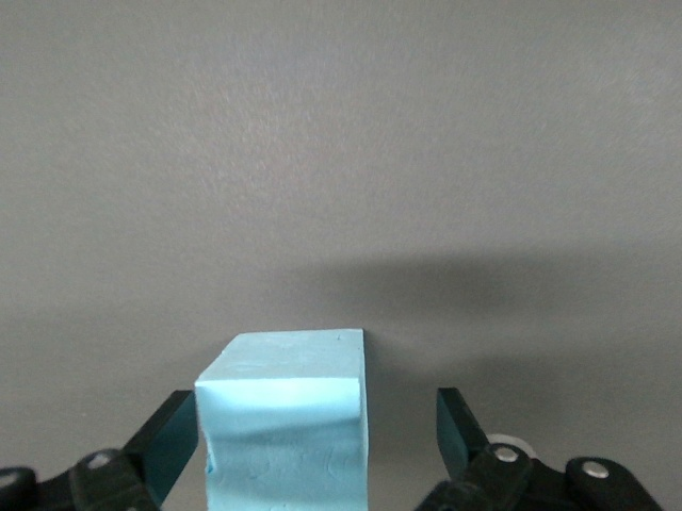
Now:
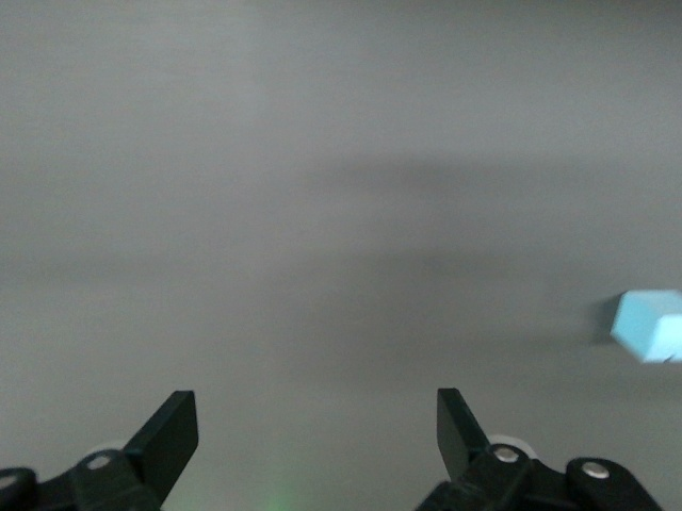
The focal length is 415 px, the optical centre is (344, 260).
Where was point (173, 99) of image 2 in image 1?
[383, 90]
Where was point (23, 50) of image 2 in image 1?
[101, 38]
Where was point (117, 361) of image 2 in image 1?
out of view
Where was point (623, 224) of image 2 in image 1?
out of view
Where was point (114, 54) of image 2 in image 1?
[269, 18]
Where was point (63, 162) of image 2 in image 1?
[154, 248]
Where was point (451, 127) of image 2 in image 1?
out of view
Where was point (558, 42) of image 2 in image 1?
out of view
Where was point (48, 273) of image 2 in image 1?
hidden
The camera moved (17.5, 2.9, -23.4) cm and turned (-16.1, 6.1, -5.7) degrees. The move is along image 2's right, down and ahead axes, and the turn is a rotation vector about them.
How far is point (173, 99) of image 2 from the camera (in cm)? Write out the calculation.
Match in image 1: (383, 90)
Lens distortion: small
With the camera's turn undone = (383, 90) rotated by (16.1, -6.1, 5.7) degrees = (367, -63)
Parallax in x = 367 - 173 = 194 px
Pixels from centre = 367 - 344 = 23 px
Depth = (focal length · move right - pixels from centre · move ahead) / parallax = (415 · 17.5 - 23 · (-23.4)) / 194 = (7262.5 - (-538.2)) / 194 = 7800.7 / 194 = 40.2 cm
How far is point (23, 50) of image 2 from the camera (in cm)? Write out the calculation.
Match in image 1: (101, 38)
Lens distortion: small
With the camera's turn undone = (101, 38) rotated by (16.1, -6.1, 5.7) degrees = (2, -211)
Parallax in y = -211 - 50 = -261 px
Pixels from centre = -211 - 260 = -471 px
Depth = (focal length · move down - pixels from centre · move ahead) / parallax = (415 · 2.9 - (-471) · (-23.4)) / (-261) = (1203.5 - 11021.4) / (-261) = -9817.9 / (-261) = 37.6 cm
